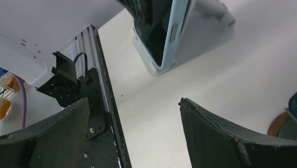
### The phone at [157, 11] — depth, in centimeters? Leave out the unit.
15.7

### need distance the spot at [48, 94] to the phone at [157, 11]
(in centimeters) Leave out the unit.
29.4

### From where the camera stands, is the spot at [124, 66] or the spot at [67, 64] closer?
spot at [67, 64]

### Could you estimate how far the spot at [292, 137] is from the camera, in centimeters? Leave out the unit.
24.4

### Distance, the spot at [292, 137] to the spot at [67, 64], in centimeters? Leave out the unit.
39.3

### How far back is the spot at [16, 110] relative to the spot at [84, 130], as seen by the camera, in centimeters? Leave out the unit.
50.7

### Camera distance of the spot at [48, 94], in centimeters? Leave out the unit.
35.2

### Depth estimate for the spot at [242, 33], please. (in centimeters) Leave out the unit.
34.8

